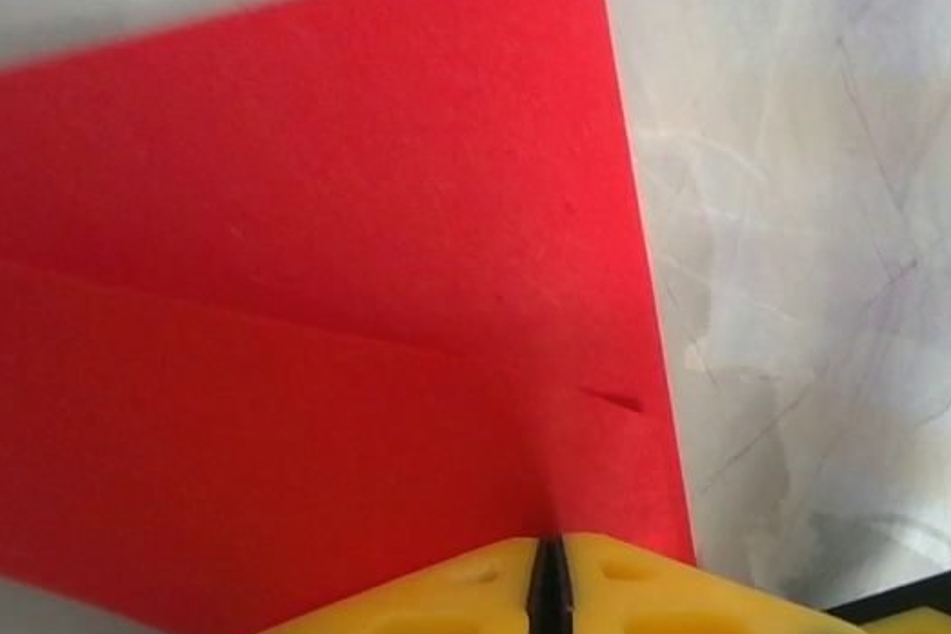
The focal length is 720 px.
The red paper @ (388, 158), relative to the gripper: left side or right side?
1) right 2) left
2
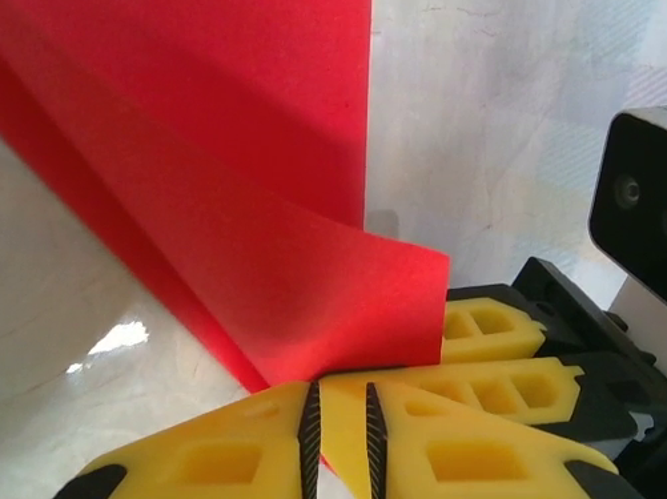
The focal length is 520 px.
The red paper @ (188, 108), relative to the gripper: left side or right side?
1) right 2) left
2
